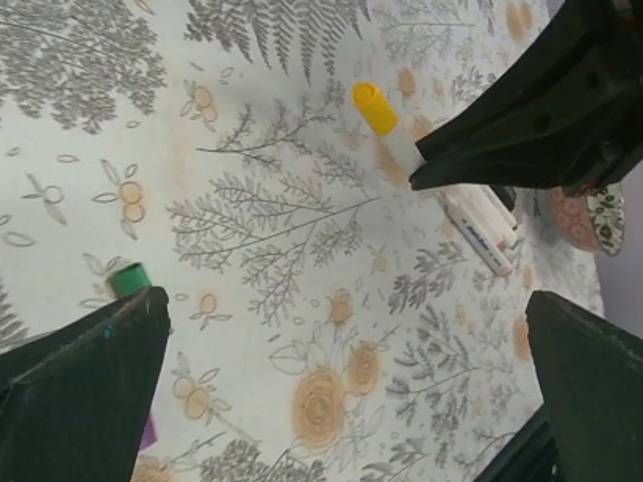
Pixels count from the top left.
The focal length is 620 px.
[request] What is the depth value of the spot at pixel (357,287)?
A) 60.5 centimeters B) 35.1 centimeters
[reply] B
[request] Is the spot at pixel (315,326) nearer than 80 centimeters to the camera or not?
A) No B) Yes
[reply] B
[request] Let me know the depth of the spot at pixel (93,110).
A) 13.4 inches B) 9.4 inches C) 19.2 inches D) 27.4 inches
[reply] B
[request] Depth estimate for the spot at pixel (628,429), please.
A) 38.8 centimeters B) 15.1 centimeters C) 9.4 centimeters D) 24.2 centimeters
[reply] C
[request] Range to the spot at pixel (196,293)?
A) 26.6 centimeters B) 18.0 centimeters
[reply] A
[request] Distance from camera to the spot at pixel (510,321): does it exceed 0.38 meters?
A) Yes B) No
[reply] A
